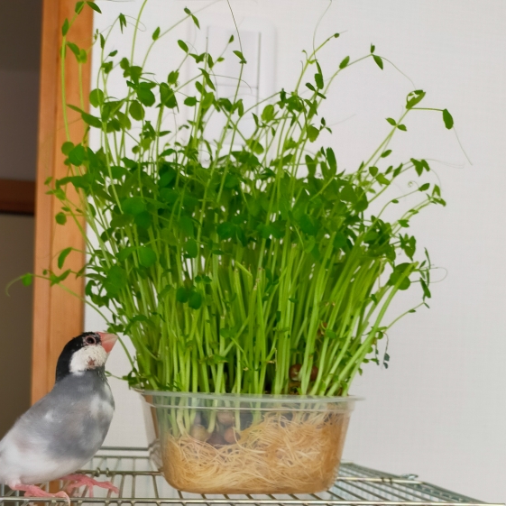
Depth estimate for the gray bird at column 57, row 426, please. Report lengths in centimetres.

It's about 59.3cm away.

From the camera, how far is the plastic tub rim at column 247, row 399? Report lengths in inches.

The camera is 23.0in from the plastic tub rim at column 247, row 399.

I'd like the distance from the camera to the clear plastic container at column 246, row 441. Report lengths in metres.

0.587m from the camera.

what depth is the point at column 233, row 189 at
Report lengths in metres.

0.613m or so.

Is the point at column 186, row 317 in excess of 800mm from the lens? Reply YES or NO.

NO

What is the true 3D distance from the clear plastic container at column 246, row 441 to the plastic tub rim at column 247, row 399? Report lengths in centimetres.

~2.6cm

